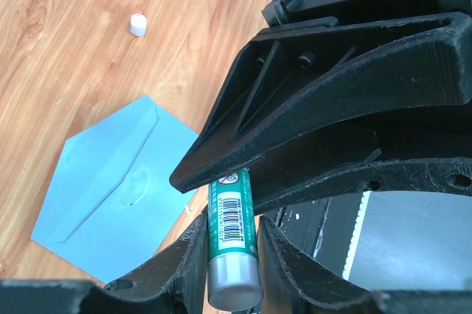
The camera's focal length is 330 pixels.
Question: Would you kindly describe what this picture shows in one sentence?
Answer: A black gripper holds a green and silver cylinder with a barcode above a wooden surface, where a blue envelope and a small white cylindrical object lie.

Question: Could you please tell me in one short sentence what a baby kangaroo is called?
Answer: A baby kangaroo is called a joey.

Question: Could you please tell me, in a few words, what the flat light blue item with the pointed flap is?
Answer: A blue envelope

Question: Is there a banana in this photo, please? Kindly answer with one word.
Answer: No

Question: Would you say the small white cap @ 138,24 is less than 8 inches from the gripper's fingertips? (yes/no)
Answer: no

